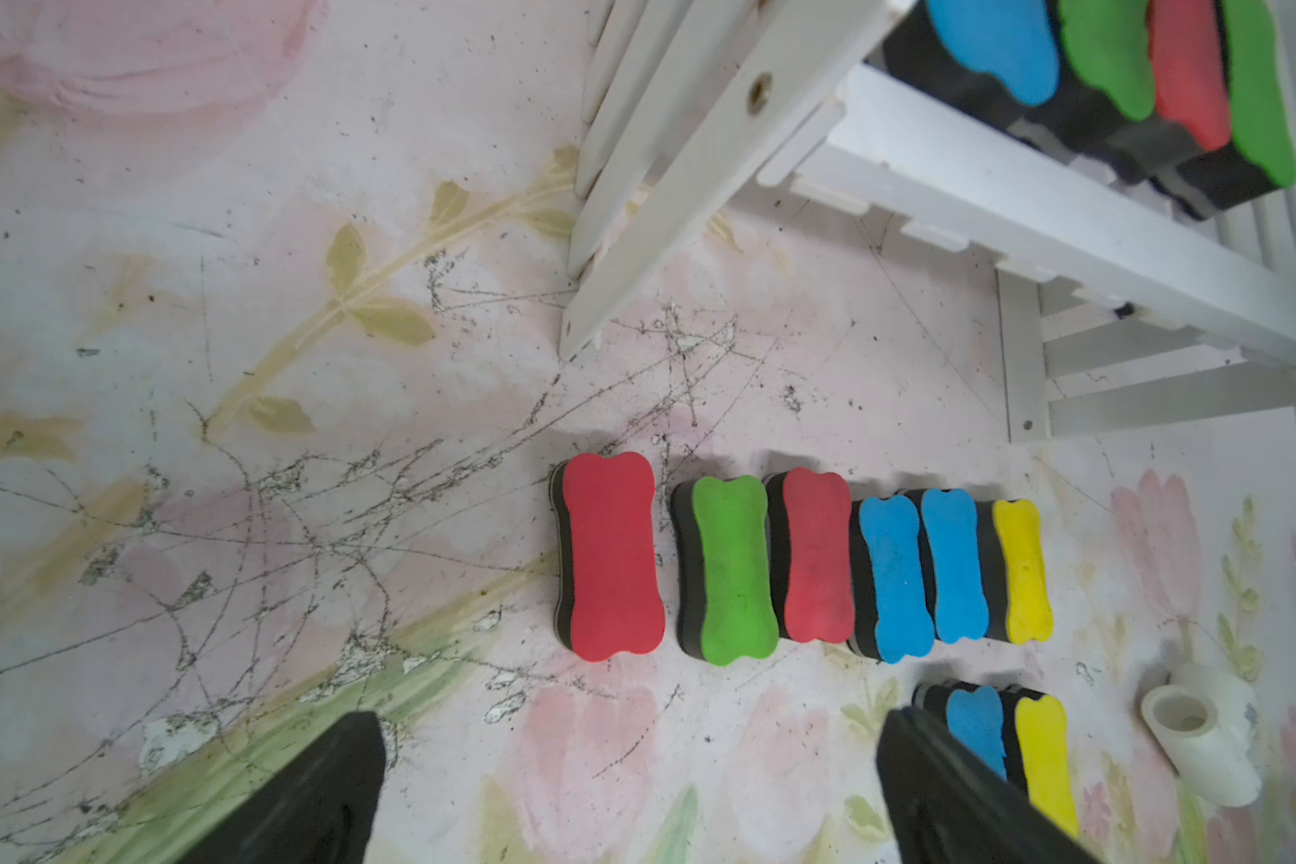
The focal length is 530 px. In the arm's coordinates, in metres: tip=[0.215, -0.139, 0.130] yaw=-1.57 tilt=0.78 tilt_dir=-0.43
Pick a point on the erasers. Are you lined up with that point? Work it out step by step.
Erasers: pixel (727, 570)
Spot straight below the gripper: (517, 651)
Offset right in the image ≈ 0.081 m
Offset up in the image ≈ 0.028 m
Image right, in the arm's axes = (cos(yaw), sin(yaw)) = (cos(-1.57), sin(-1.57)) = (0.001, -1.000)
Image up, in the arm's axes = (-sin(yaw), cos(yaw)) = (1.000, 0.001)
Move = offset right × image right + offset up × image up = 0.081 × (0.001, -1.000) + 0.028 × (1.000, 0.001) = (0.028, -0.081) m
Target = tip + move = (0.215, -0.139) + (0.028, -0.081) = (0.243, -0.220) m
Length of the move = √(0.028² + (-0.081)²) = 0.086 m
Lined up (within 0.02 m)? 0.086 ≥ 0.02, so no
